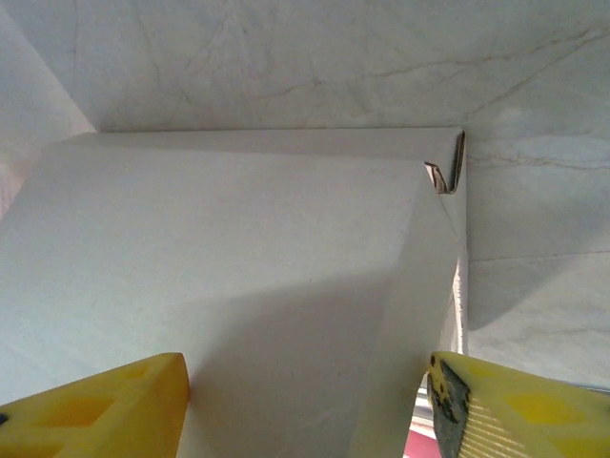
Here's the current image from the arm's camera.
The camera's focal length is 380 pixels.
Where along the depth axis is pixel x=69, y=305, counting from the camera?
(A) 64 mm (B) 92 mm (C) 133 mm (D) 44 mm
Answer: (C) 133 mm
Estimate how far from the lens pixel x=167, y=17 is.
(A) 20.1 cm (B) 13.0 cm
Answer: (B) 13.0 cm
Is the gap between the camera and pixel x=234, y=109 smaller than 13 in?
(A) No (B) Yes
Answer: (B) Yes
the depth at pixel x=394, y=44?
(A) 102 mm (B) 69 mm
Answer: (A) 102 mm
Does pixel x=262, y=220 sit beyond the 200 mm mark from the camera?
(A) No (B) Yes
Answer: (A) No
